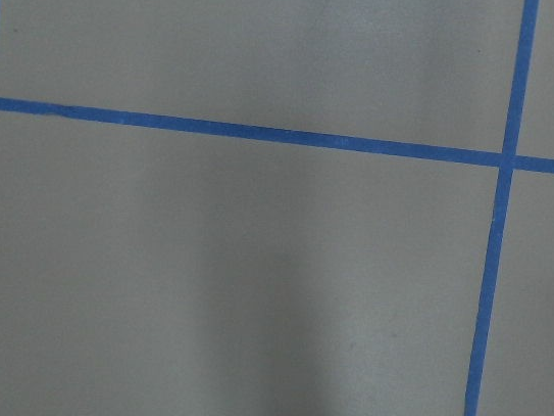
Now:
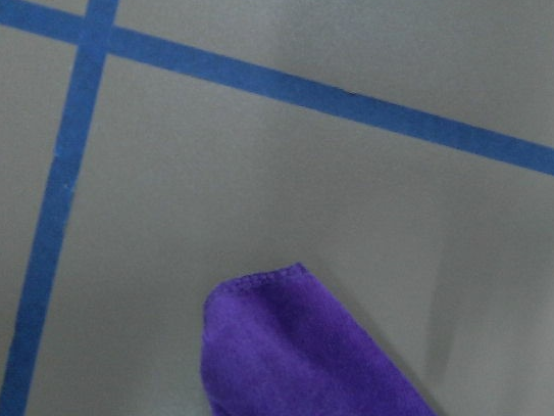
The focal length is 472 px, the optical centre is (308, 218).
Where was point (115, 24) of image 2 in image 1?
[516, 154]
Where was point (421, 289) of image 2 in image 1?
out of view
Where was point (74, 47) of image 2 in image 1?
[497, 168]
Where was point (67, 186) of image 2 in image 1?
[499, 234]
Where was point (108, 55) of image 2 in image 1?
[514, 170]
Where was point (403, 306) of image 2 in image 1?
out of view
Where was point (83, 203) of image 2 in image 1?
[507, 242]
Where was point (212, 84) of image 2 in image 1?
out of view
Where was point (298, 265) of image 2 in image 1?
out of view
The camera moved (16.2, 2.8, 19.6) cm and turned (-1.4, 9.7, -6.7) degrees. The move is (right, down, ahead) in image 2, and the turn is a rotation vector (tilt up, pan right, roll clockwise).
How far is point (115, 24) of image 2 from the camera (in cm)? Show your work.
Same point in image 1: (516, 154)
Lens distortion: small
Without the rotation = (516, 154) rotated by (1.4, -9.7, 6.7) degrees = (433, 165)
Shift in x = 433 - 115 = 318 px
Pixels from centre = 433 - 308 = 125 px
Depth = (focal length * move right - pixels from centre * move ahead) / shift = (472 * 16.2 - 125 * 19.6) / 318 = (7646.4 - 2450) / 318 = 5196.4 / 318 = 16.3 cm
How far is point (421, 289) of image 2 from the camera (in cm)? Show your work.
Same point in image 1: out of view, so can't triangulate
Depth by eye: about 18.1 cm
